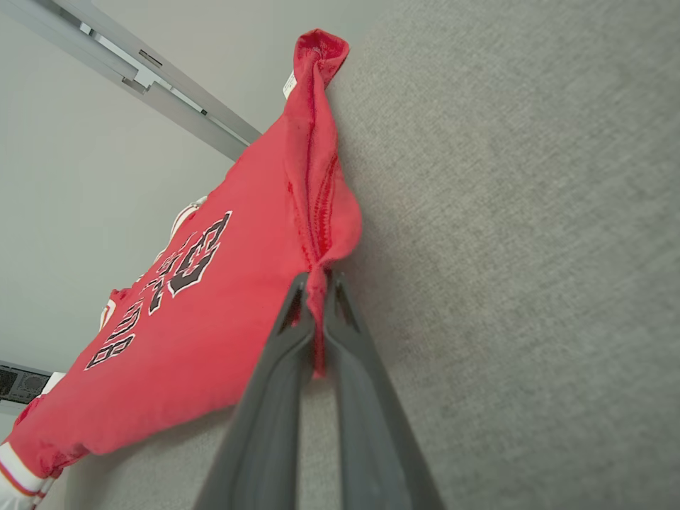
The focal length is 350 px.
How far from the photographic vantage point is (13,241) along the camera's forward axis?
0.656 metres

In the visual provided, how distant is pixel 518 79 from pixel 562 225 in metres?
0.077

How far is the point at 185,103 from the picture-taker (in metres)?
0.552

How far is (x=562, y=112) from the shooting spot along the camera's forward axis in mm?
134

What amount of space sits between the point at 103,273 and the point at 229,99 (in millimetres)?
511

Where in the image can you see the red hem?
[317,284]

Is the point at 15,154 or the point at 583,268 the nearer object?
the point at 583,268

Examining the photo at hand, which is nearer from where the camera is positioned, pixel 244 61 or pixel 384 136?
pixel 384 136

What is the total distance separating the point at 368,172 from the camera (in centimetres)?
19.6

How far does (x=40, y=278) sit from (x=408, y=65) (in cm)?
90.5

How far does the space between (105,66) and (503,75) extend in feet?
1.899

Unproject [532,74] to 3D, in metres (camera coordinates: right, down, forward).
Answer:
(0.080, -0.075, 0.151)

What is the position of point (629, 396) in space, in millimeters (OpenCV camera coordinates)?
(69, 34, 88)

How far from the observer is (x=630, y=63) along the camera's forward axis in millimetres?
125

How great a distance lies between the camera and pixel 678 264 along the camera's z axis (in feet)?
0.304

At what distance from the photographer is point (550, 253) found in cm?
11.4

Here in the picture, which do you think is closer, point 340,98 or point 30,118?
point 340,98

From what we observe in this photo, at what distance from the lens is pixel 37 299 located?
2.537 feet
